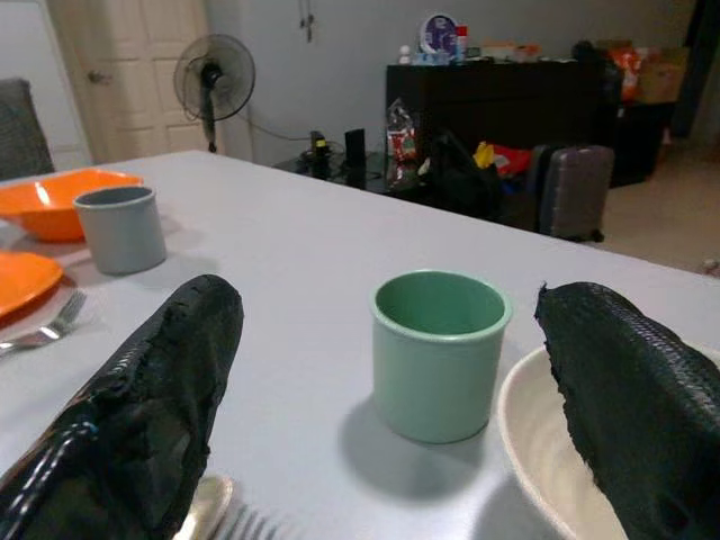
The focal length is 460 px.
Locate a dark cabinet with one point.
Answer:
(496,101)

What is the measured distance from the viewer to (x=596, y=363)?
0.257 ft

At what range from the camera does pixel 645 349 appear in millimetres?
69

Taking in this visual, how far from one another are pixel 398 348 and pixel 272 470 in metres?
0.10

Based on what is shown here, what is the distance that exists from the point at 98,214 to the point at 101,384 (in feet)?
1.51

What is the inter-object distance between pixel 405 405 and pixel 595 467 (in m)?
0.18

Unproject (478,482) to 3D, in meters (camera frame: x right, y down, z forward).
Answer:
(0.064, 0.116, 0.242)

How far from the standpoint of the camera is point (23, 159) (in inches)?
42.40

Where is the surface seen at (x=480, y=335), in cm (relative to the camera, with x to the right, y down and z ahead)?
(6.4, 3.7, 23.8)

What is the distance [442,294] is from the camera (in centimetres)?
29.7

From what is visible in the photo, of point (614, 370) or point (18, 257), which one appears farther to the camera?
point (18, 257)

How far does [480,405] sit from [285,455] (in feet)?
0.38

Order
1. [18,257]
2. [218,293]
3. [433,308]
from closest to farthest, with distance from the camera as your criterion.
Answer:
[218,293], [433,308], [18,257]

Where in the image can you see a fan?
[214, 79]

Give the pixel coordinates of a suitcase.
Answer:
[567,191]

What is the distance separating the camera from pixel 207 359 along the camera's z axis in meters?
0.08

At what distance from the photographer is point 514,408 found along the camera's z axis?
21.5cm

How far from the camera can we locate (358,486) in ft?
0.79

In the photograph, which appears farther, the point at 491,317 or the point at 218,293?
the point at 491,317

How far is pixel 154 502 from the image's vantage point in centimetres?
6.2
